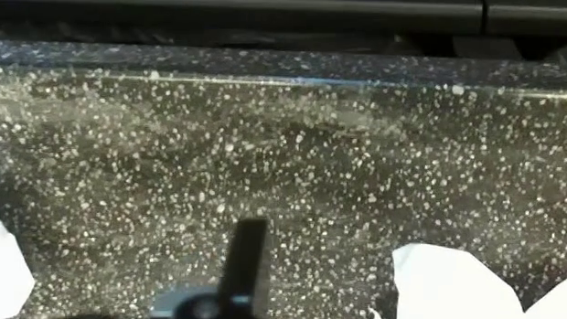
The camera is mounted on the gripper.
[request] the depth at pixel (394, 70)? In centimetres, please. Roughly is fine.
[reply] Its depth is about 28 cm.
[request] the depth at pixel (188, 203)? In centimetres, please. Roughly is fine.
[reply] Its depth is about 31 cm.
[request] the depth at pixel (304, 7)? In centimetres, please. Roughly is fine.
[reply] Its depth is about 44 cm.
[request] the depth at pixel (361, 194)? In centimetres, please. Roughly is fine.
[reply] Its depth is about 30 cm.
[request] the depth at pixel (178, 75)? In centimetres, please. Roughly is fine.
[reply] Its depth is about 28 cm.
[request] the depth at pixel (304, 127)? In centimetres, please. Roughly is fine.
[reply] Its depth is about 28 cm.
